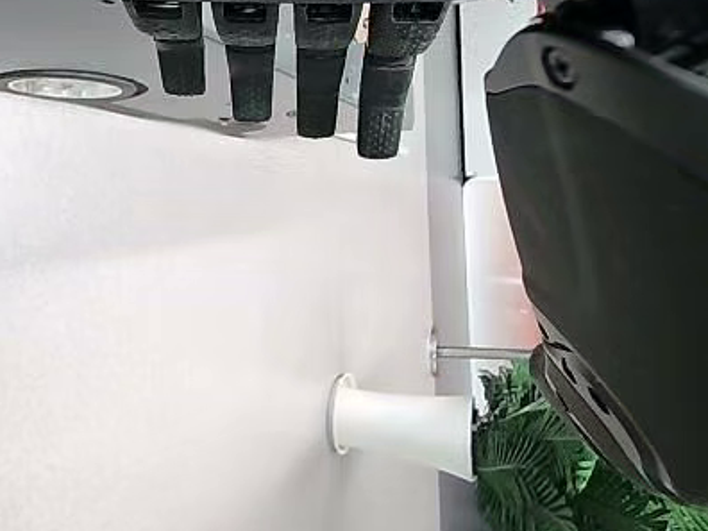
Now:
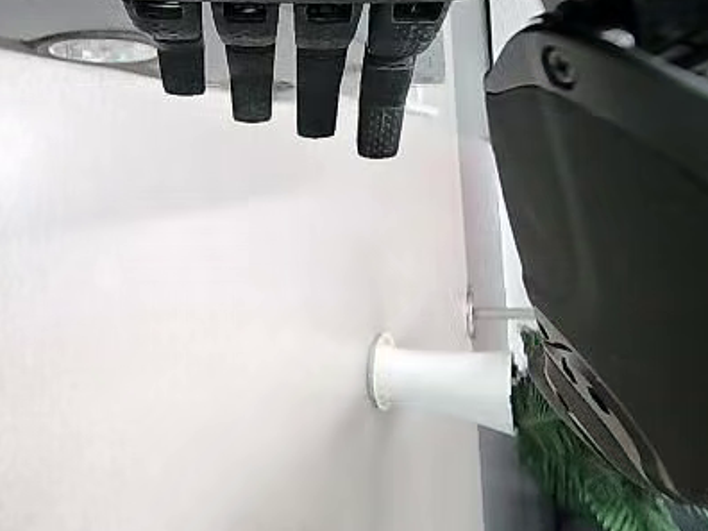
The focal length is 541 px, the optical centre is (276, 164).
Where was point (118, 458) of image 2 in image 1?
[58, 514]
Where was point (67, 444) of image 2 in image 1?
[1, 500]
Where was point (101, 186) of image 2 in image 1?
[56, 224]
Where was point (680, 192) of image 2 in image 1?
on the gripper
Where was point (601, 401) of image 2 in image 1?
on the gripper
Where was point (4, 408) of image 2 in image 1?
out of view
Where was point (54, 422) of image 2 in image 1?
out of view
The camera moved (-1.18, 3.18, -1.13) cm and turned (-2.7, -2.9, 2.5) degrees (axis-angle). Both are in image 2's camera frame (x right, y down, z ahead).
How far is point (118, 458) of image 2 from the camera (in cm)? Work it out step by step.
Same point in image 1: (58, 514)
Lens distortion: small
With the camera's turn undone = (58, 514) rotated by (2.7, 2.9, -2.5) degrees = (109, 481)
Shift in y = 481 − 458 = 23 px
Pixels from centre = 481 − 164 = 317 px
Depth = (focal length × move down − pixels from centre × move ahead) / shift = (541 × 3.18 − 317 × (-1.13)) / 23 = (1720.38 − (-358.21)) / 23 = 2078.59 / 23 = 90.4 cm
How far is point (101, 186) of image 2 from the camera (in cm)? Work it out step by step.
Same point in image 1: (56, 224)
Lens distortion: small
With the camera's turn undone = (56, 224) rotated by (2.7, 2.9, -2.5) degrees = (90, 206)
Shift in y = 206 − 186 = 20 px
Pixels from centre = 206 − 164 = 42 px
Depth = (focal length × move down − pixels from centre × move ahead) / shift = (541 × 3.18 − 42 × (-1.13)) / 20 = (1720.38 − (-47.46)) / 20 = 1767.84 / 20 = 88.4 cm
